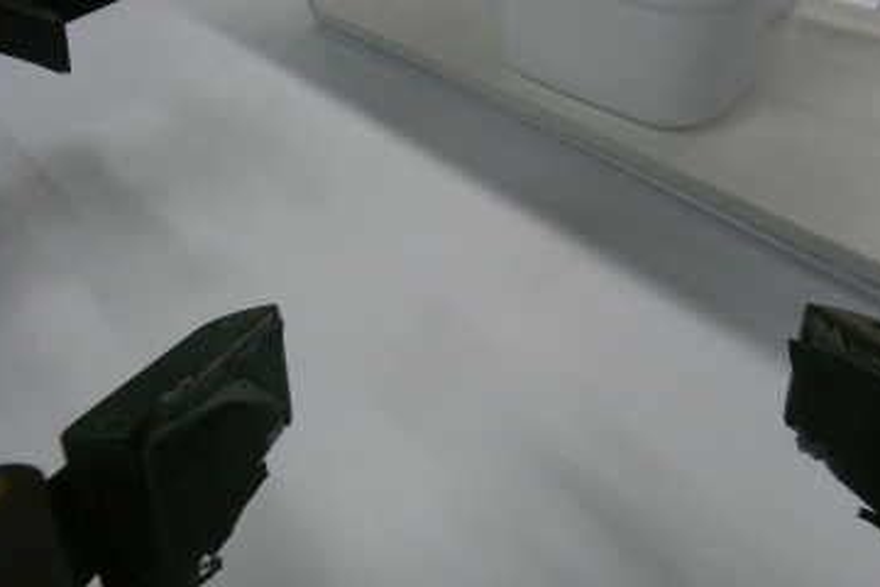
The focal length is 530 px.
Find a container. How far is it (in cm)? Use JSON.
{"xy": [639, 55], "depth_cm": 20.6}
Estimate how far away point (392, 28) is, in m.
0.300
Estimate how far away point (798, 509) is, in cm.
15.2
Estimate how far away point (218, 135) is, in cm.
28.6
